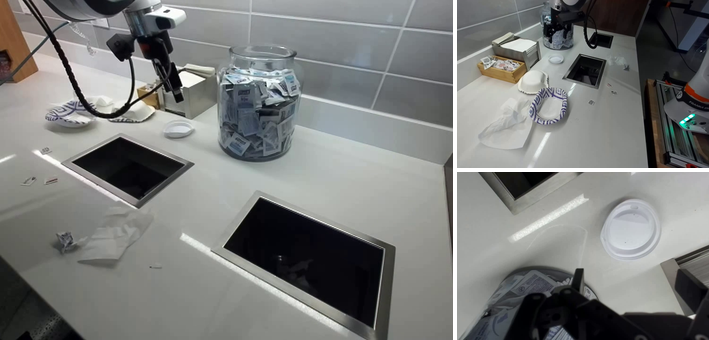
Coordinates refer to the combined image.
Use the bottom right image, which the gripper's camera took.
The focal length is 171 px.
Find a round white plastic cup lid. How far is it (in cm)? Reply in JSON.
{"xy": [631, 230], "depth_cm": 26.5}
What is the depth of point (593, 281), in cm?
32.3
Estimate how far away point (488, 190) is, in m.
0.24
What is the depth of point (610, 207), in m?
0.25
